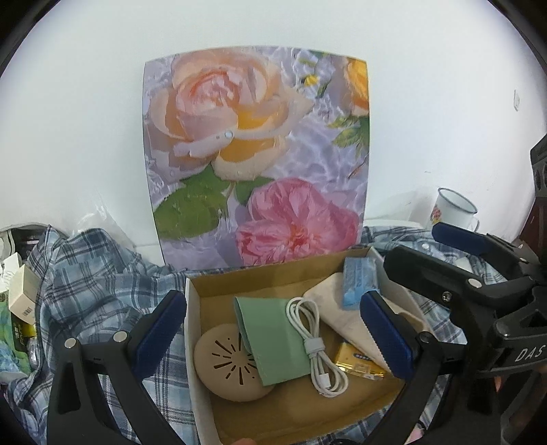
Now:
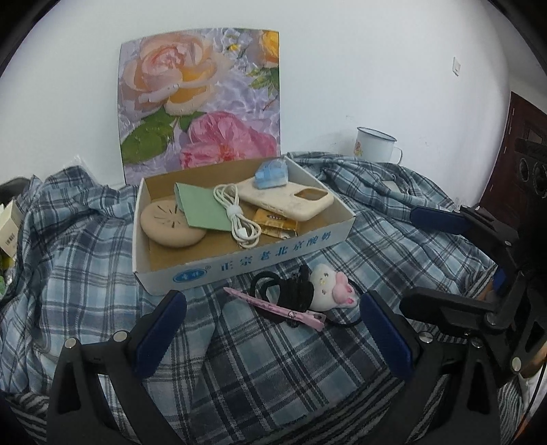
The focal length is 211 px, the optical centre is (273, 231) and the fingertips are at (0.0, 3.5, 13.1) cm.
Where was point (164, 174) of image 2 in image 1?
[217, 270]
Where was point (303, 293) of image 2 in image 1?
out of view
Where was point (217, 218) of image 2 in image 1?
[293, 361]
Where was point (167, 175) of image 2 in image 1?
[220, 274]
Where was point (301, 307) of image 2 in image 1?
out of view
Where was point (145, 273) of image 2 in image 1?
out of view
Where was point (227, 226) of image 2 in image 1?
[306, 367]
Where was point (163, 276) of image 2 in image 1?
out of view
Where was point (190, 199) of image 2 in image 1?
[257, 326]
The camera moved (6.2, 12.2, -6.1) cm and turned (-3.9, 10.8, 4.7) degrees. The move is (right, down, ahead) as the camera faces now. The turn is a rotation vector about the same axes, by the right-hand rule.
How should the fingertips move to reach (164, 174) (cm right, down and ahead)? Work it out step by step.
Same point in image 1: (217, 270)
Lens distortion: too large to triangulate
Estimated depth ≈ 27.0 cm
Right of the camera ≈ -15.8 cm
Down from the camera ≈ -8.3 cm
Offset = (right, down, depth) - fingertips = (-15.8, -8.3, 27.0) - (0.0, 3.5, 13.1) = (-15.8, -11.8, 13.9) cm
Would the fingertips close on that exact spot? no
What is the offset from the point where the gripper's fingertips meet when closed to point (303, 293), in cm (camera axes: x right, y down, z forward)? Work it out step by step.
Same point in image 1: out of view, so can't triangulate
Estimated depth ≈ 16.5 cm
Right of the camera ≈ 2.4 cm
Down from the camera ≈ 5.0 cm
Offset = (right, down, depth) - fingertips = (2.4, 5.0, 16.5) - (0.0, 3.5, 13.1) = (2.4, 1.5, 3.4) cm
Would the fingertips close on that exact spot? no
